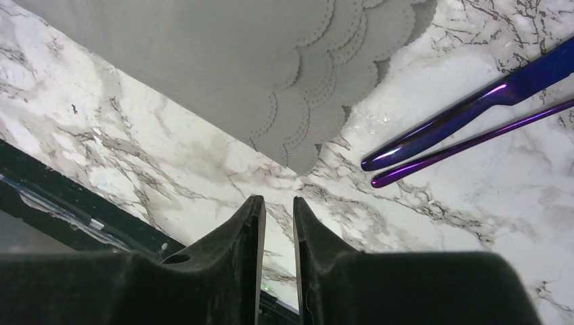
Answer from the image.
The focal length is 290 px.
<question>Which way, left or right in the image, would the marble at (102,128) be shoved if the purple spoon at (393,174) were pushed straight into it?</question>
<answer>left</answer>
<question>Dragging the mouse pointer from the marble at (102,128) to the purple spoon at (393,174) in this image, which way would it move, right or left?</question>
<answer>right</answer>
